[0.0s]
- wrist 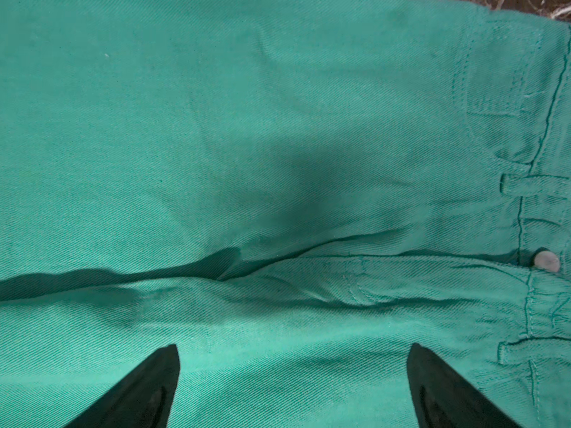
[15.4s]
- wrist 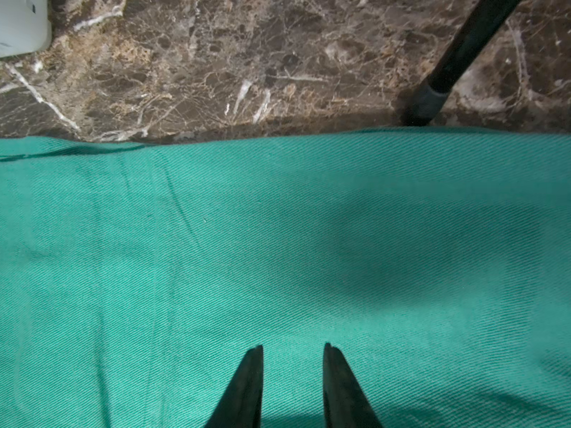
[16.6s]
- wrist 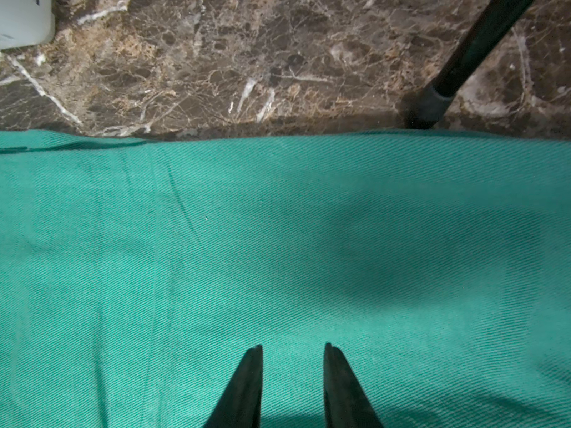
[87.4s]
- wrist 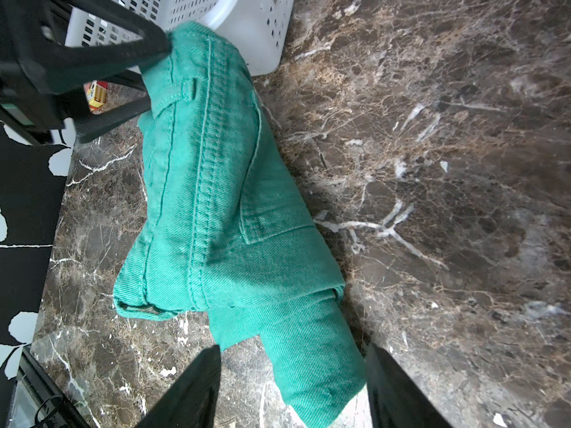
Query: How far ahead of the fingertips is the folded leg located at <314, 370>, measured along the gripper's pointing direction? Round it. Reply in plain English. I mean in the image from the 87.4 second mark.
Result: 4 cm ahead.
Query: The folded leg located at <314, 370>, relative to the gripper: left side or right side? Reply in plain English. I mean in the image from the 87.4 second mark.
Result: Looks like right.
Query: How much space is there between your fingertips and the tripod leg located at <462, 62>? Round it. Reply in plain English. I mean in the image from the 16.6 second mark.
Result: About 14 cm from the tripod leg located at <462, 62>.
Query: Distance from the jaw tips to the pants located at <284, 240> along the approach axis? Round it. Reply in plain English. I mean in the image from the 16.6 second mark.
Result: 7 cm more.
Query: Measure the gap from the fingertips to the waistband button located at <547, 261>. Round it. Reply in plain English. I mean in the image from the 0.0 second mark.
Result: It measures 20 cm.
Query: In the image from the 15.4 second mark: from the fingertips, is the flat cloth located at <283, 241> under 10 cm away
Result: yes
